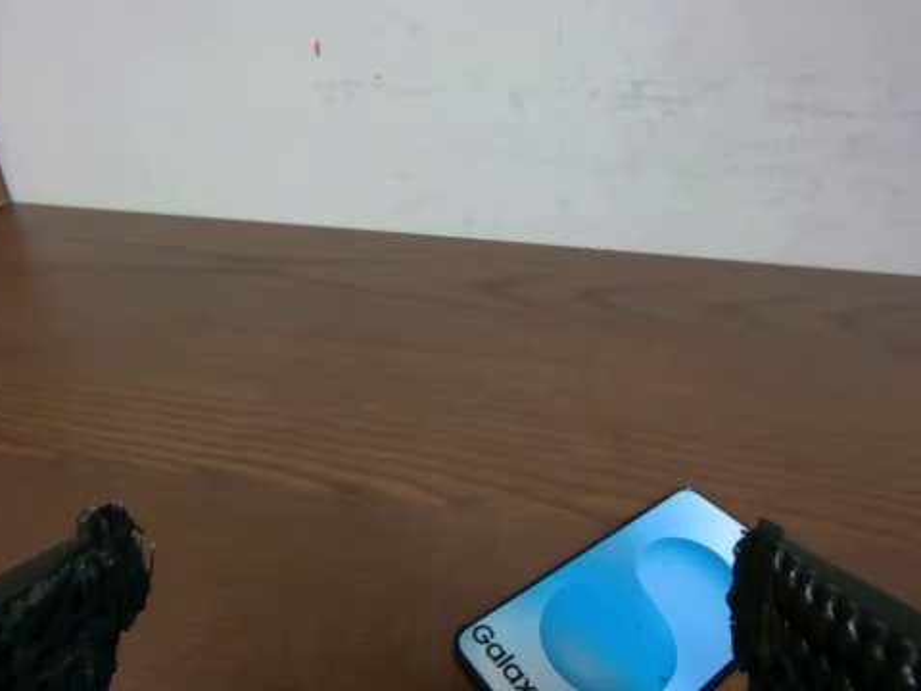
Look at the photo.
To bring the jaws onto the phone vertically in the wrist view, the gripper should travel 15.1 centimetres down.
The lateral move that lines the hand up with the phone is 7.7 centimetres to the right.
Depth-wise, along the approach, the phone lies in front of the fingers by 11.5 centimetres.
